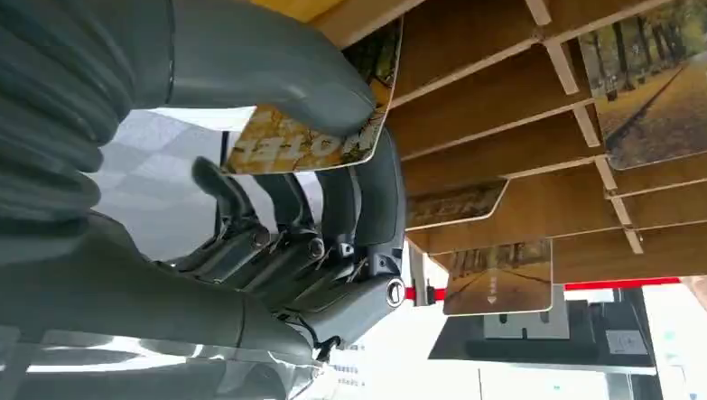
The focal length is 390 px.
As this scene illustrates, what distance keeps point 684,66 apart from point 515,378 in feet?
12.160

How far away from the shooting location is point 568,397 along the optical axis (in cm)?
296.7

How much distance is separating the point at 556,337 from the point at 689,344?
2.505 meters

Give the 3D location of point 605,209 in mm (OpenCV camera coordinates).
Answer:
(114, 5, 172)

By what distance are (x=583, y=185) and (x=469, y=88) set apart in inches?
3.11

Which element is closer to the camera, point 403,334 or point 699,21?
point 699,21

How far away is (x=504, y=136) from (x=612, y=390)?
3554 mm

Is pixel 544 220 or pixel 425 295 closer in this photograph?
pixel 544 220

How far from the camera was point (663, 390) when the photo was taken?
2.560 m

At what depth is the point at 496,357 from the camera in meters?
0.963

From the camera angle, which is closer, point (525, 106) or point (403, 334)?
point (525, 106)

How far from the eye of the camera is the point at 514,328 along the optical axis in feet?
3.211

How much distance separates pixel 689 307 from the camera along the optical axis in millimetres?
2586

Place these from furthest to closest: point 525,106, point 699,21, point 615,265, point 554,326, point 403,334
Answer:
point 403,334 > point 554,326 > point 615,265 > point 525,106 > point 699,21

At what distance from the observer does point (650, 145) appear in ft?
0.355

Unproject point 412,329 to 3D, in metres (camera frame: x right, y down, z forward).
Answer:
(0.343, 0.754, 2.251)

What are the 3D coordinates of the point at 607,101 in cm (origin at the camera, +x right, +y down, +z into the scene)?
(7.6, -2.9, 11.4)

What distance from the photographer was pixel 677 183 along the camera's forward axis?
135 mm

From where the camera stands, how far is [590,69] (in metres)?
0.115

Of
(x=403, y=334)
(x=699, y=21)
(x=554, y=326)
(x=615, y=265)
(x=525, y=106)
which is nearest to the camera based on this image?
(x=699, y=21)

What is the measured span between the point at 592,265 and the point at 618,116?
11.1cm

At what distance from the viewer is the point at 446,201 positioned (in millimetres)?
173

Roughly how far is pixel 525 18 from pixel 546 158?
0.059 meters
